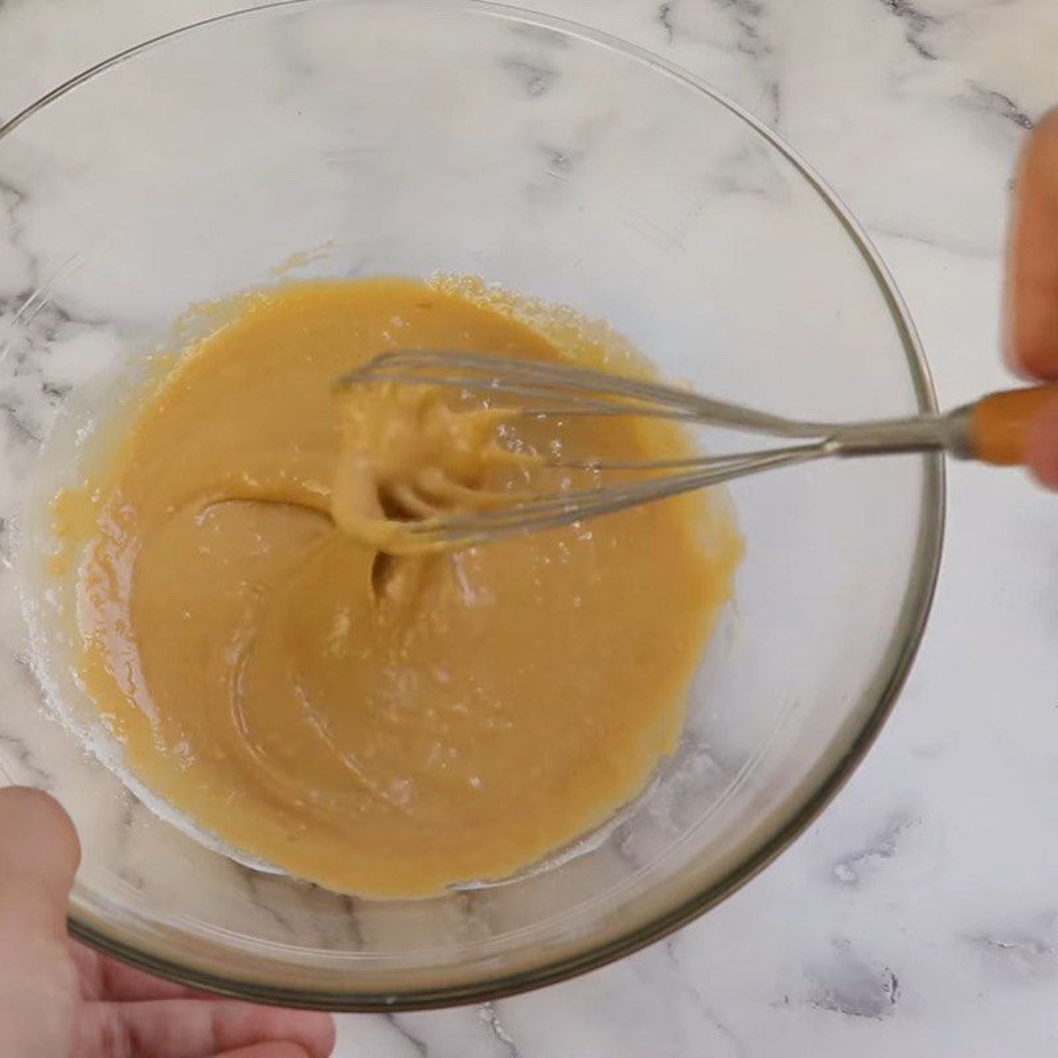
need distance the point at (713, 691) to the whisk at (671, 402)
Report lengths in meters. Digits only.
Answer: 0.106
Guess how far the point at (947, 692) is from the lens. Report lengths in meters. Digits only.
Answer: 0.505
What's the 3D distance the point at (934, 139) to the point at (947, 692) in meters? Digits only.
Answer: 0.176
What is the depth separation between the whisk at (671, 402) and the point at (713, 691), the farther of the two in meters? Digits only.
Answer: 0.074
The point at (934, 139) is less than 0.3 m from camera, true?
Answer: Nope.
